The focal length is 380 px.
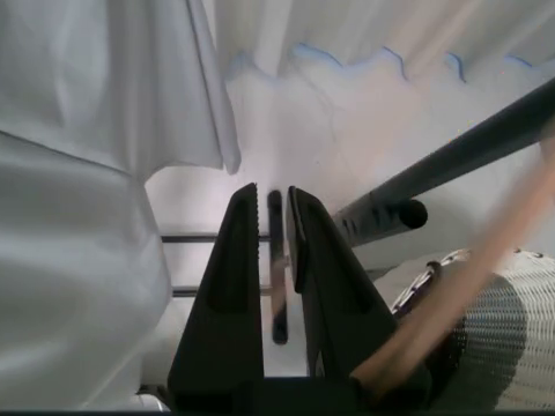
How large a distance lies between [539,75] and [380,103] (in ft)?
1.745

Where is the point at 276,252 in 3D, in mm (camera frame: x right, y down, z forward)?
(-5, 116, 988)

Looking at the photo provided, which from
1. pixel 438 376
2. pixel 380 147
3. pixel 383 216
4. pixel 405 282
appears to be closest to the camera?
pixel 383 216

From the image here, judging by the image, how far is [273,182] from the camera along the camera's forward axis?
104.0cm

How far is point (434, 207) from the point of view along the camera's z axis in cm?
110.1

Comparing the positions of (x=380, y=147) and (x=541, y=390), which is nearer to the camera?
(x=541, y=390)

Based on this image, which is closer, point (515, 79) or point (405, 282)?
point (405, 282)

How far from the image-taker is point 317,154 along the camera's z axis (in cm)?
107.2

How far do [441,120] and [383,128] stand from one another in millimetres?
183

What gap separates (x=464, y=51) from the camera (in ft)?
3.699

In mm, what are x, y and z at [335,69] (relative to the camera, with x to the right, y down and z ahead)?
(170, -412, 1127)

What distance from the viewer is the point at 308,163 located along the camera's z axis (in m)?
1.062

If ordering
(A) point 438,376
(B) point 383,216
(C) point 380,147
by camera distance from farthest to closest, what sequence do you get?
1. (C) point 380,147
2. (A) point 438,376
3. (B) point 383,216

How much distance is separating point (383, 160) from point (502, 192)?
0.361 m

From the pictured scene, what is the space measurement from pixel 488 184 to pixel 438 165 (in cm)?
103.7

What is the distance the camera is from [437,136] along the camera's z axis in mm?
1137

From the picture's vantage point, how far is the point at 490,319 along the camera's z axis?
833 millimetres

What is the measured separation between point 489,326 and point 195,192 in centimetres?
75.9

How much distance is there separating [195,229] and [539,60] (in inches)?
45.99

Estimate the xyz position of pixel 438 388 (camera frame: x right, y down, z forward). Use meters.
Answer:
(0.360, 0.407, 0.868)

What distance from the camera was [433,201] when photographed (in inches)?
43.58

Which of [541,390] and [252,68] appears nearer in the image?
[541,390]

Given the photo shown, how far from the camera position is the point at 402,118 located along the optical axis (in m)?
1.133
